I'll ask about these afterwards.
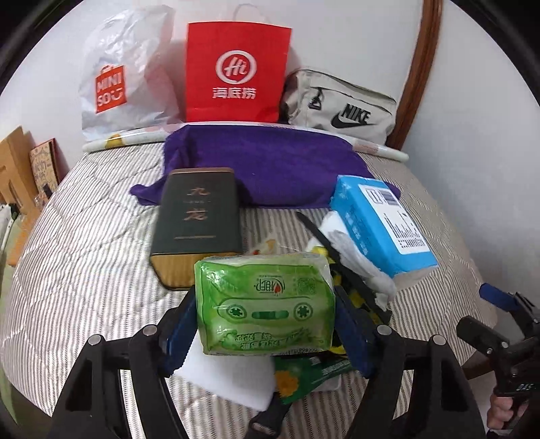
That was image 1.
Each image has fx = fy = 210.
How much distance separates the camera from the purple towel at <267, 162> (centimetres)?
About 35.6 cm.
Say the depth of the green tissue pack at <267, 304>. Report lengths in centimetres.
9.5 cm or so.
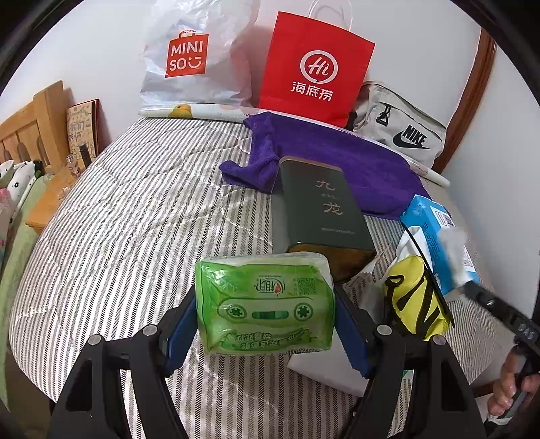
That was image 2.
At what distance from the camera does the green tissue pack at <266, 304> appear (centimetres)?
The camera is 9.6 cm from the green tissue pack at <266, 304>.
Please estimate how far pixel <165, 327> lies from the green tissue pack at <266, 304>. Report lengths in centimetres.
Just about 4.8 cm.
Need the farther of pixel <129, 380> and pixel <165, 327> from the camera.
Pixel <129, 380> is farther.
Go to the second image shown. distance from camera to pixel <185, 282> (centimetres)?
Depth: 17.1 cm.
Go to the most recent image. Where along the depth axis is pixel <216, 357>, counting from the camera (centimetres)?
It's about 13.8 cm away.
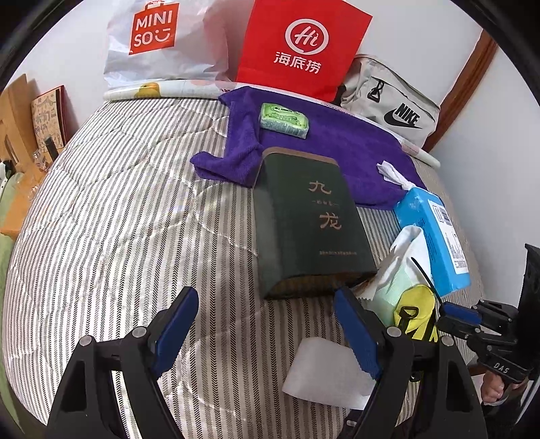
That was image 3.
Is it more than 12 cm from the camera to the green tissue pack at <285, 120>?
Yes.
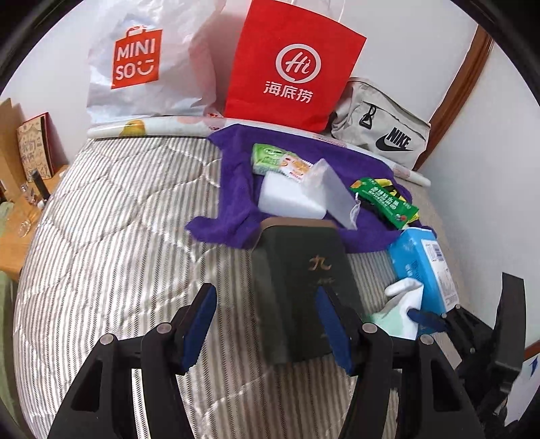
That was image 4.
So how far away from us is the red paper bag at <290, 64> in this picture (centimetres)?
Maybe 28.0 cm.
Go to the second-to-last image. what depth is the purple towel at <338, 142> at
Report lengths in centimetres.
Maybe 32.9 cm.
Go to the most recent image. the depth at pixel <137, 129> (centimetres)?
The camera is 26.2 cm from pixel <137, 129>.
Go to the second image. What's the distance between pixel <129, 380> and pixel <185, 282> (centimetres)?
Looks like 10.4 cm.
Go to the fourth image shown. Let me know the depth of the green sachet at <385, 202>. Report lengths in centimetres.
Estimated at 30.3 cm.
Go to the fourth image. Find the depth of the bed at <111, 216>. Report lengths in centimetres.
Depth: 19.8 cm.
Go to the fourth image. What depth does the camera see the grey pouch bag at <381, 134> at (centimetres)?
40.1 cm, roughly.
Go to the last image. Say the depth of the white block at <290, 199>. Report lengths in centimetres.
I'd estimate 23.7 cm.
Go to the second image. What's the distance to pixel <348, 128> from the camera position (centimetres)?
Its depth is about 50.2 cm.
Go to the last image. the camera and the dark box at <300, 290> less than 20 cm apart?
Yes.
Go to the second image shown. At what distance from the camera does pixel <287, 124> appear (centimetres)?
36.3 cm or so.
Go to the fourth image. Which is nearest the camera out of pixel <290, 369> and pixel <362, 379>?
Pixel <362, 379>, I think.
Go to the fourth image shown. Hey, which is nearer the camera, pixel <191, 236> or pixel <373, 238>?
Should be pixel <191, 236>.
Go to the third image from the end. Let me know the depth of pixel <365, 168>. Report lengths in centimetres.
The camera is 37.1 cm from pixel <365, 168>.
